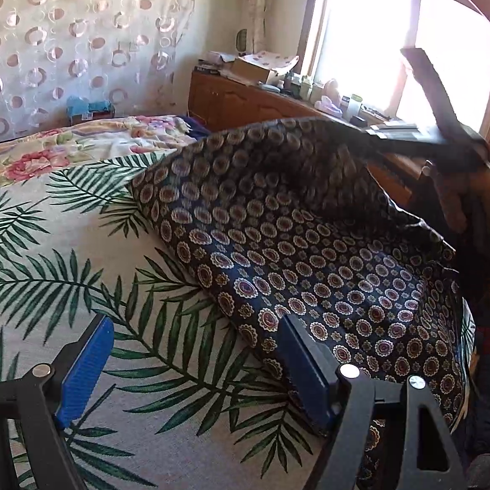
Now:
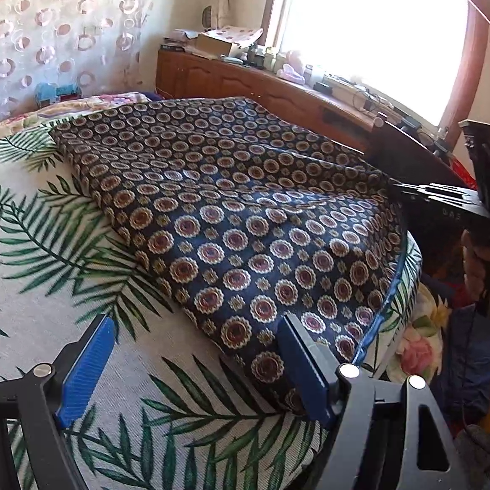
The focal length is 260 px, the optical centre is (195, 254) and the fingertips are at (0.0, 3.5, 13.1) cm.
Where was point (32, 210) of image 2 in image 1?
[137, 303]
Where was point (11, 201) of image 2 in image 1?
[100, 283]
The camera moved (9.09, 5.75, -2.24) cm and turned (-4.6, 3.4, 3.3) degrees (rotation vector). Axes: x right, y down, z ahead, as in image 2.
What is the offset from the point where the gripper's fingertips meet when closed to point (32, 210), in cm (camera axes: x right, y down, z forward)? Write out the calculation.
In image 1: (137, 303)
Lens distortion: too large to triangulate
Depth ≈ 18.4 cm
Right of the camera ≈ -13.6 cm
Down from the camera ≈ -3.7 cm
Offset = (right, down, depth) - fingertips = (-13.6, -3.7, 18.4) - (0.0, 3.5, 13.1) = (-13.6, -7.2, 5.3) cm
Between the fingers? no
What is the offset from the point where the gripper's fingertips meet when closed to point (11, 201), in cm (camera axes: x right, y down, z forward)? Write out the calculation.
In image 1: (100, 283)
Lens distortion: too large to triangulate
Depth ≈ 18.8 cm
Right of the camera ≈ -16.5 cm
Down from the camera ≈ -4.7 cm
Offset = (right, down, depth) - fingertips = (-16.5, -4.7, 18.8) - (0.0, 3.5, 13.1) = (-16.5, -8.2, 5.7) cm
Between the fingers? no
